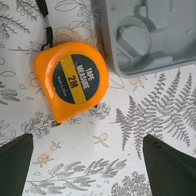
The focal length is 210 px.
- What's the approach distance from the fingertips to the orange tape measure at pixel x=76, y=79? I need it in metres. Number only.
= 0.048
